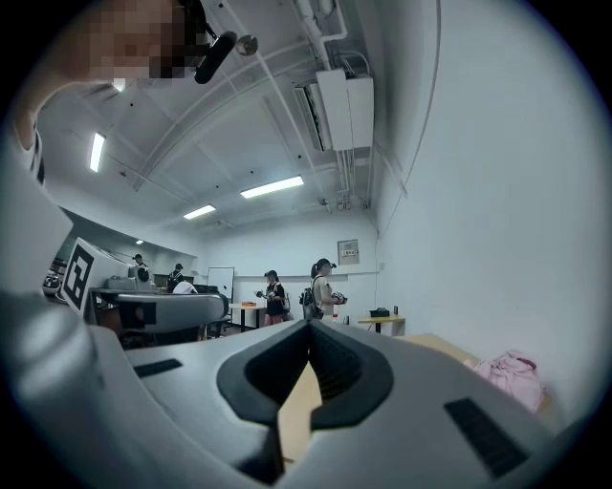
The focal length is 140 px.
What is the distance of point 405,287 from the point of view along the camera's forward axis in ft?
5.096

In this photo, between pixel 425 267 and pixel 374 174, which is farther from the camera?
pixel 374 174

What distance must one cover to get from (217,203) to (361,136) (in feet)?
12.252

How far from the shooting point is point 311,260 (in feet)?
10.988

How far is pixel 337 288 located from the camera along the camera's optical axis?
3.077m

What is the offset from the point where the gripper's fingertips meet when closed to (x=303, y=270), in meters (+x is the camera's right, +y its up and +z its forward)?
(-0.111, -0.470, 3.242)

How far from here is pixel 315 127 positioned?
1.411 meters

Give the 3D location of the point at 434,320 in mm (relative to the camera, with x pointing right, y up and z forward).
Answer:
(999, -572, 861)

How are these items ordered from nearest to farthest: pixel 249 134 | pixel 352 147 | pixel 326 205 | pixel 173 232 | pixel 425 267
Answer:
pixel 425 267, pixel 352 147, pixel 249 134, pixel 326 205, pixel 173 232

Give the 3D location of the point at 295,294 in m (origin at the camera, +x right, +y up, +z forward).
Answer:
(-0.324, -1.098, 3.336)

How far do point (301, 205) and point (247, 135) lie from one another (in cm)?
184.9

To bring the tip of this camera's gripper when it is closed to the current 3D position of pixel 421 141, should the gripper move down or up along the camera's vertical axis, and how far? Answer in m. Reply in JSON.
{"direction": "up", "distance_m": 0.868}

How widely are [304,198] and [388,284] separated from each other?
2587 mm

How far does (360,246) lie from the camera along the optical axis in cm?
308.7

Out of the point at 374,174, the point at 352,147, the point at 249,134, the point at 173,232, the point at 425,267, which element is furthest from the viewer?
the point at 173,232

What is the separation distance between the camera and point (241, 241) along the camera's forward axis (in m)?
4.073

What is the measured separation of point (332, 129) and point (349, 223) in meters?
2.169

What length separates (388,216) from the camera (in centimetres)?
209.0

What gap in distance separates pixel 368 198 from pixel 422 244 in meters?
2.156

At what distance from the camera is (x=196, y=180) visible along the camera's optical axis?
2.691m

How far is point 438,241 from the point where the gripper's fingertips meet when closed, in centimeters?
120.0

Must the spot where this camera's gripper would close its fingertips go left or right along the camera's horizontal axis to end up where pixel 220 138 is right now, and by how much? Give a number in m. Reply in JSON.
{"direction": "left", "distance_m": 1.498}

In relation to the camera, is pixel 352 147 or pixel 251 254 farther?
pixel 251 254

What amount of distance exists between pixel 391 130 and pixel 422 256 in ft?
4.899

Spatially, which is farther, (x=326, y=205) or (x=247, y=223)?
(x=247, y=223)

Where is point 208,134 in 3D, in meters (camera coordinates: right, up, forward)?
(-1.674, 1.924, 1.766)

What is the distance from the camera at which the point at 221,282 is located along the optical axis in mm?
3805
